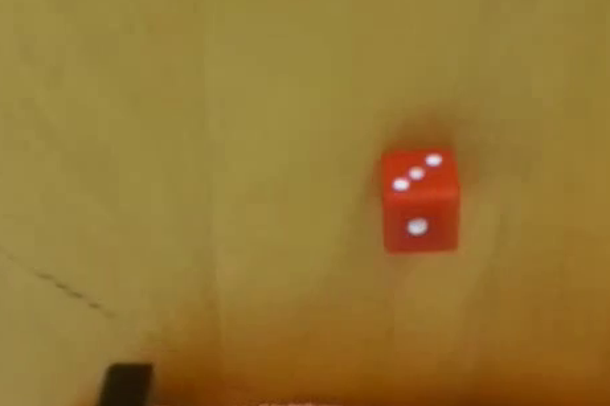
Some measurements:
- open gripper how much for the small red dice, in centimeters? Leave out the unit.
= 1.6
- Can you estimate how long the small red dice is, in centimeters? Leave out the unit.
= 2.3
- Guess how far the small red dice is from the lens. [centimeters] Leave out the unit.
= 19.6
